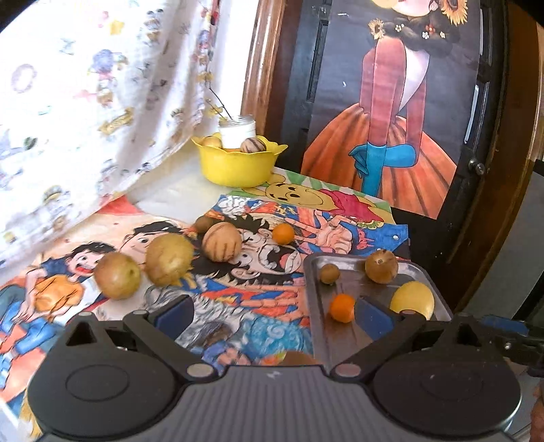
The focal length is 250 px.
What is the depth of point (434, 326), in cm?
8.0
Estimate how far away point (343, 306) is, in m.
0.26
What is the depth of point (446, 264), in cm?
92.4
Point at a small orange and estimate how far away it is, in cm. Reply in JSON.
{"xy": [340, 309], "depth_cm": 25.8}
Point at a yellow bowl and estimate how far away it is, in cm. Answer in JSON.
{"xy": [233, 169], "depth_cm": 50.8}
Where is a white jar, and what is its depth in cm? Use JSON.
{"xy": [238, 129], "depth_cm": 49.2}
